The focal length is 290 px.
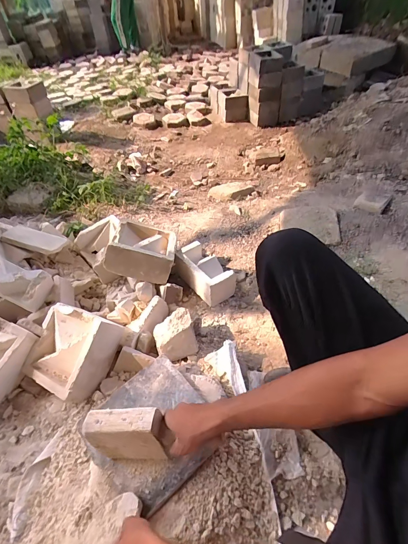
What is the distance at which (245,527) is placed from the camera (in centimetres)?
53.3

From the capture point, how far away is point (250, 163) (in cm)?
201.7

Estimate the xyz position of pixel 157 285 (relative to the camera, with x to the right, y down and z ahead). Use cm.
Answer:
(-14.7, 4.5, 94.0)

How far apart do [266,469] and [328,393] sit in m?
0.337

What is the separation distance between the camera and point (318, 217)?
104.0 centimetres

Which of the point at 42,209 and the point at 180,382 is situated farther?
the point at 42,209

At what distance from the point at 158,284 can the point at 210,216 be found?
0.459 meters

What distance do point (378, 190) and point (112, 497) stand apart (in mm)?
1360

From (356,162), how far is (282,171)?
1.553 ft

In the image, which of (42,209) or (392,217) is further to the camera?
(42,209)

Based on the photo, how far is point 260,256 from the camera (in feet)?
1.541

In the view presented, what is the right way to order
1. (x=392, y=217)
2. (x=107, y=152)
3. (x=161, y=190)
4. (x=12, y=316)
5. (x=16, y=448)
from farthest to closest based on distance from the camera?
1. (x=107, y=152)
2. (x=161, y=190)
3. (x=392, y=217)
4. (x=12, y=316)
5. (x=16, y=448)

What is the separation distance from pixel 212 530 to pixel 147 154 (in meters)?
2.235

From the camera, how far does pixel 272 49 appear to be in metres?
2.189

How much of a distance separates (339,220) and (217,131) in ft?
5.585

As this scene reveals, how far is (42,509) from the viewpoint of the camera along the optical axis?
0.577 metres

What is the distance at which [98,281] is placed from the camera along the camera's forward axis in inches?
41.72

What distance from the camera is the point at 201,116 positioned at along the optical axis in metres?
2.527

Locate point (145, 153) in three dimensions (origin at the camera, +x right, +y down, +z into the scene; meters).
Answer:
(-0.448, -0.905, 2.256)

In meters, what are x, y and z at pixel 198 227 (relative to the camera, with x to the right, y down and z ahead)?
(-0.021, -0.176, 1.166)

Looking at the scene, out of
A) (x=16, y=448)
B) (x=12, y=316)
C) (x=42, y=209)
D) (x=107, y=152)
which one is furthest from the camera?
(x=107, y=152)

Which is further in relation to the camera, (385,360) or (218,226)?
(218,226)

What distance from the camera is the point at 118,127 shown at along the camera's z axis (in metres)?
2.448
